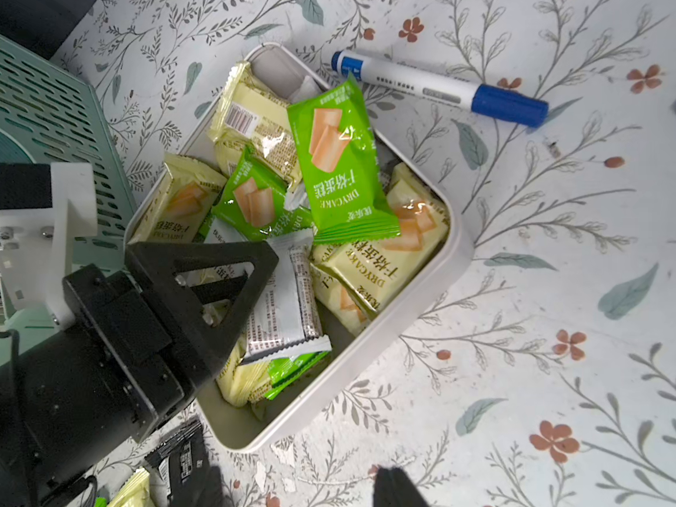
Please compare the blue marker located at [437, 86] and the storage box located at [374, 340] and say which is nearer to the camera. the storage box
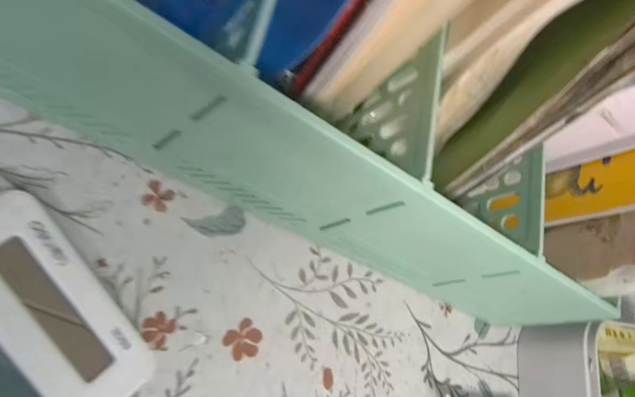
Please compare point [283, 313] and point [374, 195] and say which is nearer to the camera. point [374, 195]
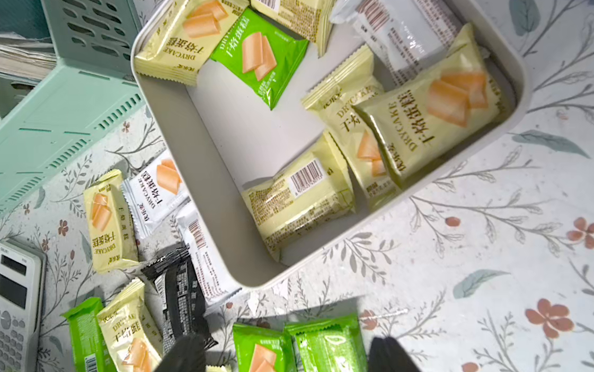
Please compare point [59, 150] and the storage box located at [253, 126] and say which is nearer to the camera. the storage box located at [253, 126]
